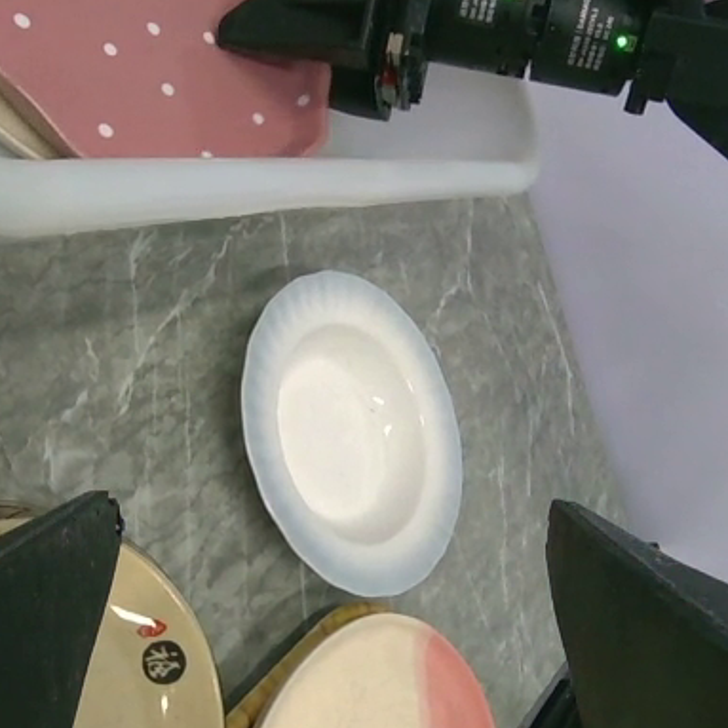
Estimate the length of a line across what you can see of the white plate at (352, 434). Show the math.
True size ≈ 17.8 cm
Edges: (303, 277), (401, 591)
Size in the image = √((401 - 303)² + (591 - 277)²) = 329 px
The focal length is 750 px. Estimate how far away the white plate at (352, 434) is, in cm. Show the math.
Depth = focal length × true size / size in the image = 750 × 17.8 / 329 = 40.6 cm
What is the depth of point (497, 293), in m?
0.651
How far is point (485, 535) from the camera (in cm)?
55.9
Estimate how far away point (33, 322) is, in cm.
31.4
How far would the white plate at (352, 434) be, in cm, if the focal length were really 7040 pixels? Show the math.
Depth = focal length × true size / size in the image = 7040 × 17.8 / 329 = 380.9 cm
